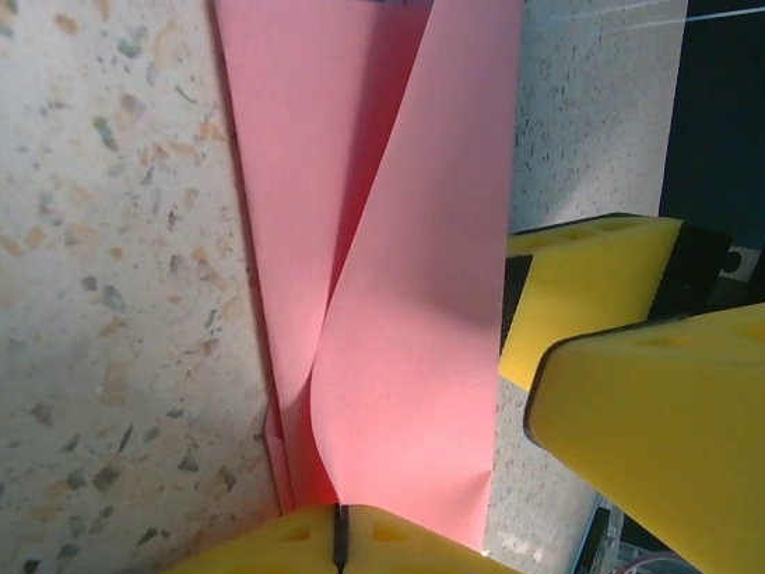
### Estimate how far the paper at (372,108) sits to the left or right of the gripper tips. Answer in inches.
right: 0.2

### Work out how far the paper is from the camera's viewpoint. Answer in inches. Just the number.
3.5

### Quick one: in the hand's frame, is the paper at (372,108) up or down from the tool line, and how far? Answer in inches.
up: 2.6

